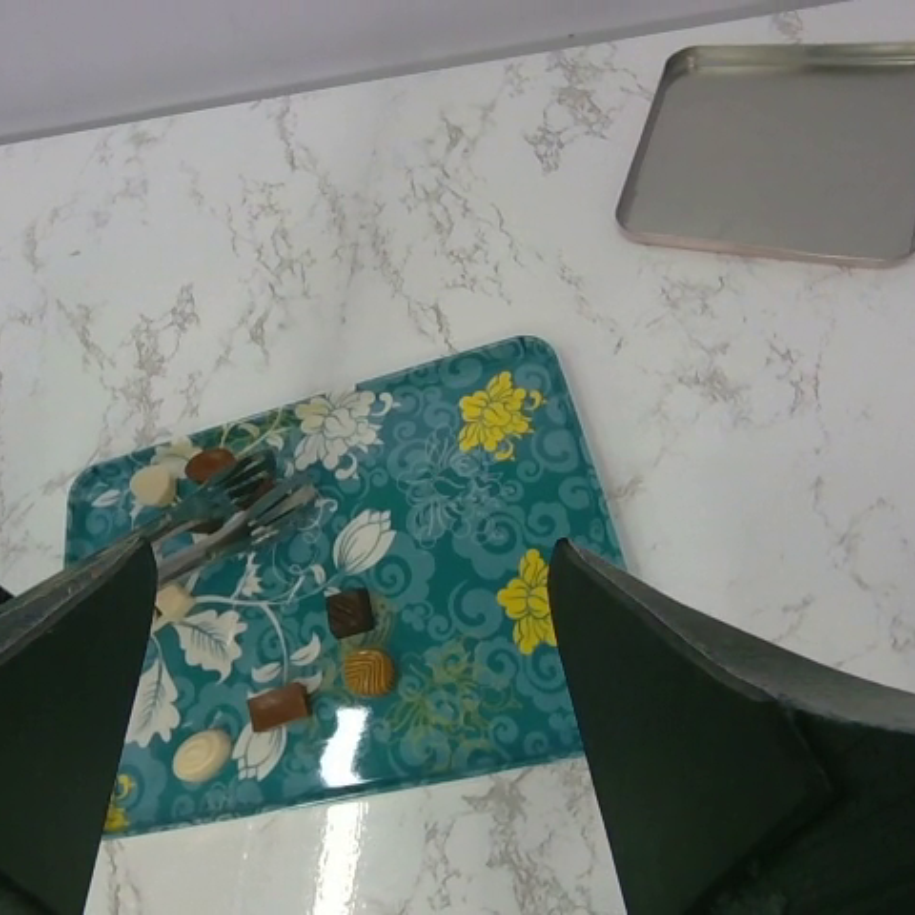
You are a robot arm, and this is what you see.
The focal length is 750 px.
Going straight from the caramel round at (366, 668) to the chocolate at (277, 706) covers 6.0 cm.
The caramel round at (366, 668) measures 2.9 cm across.
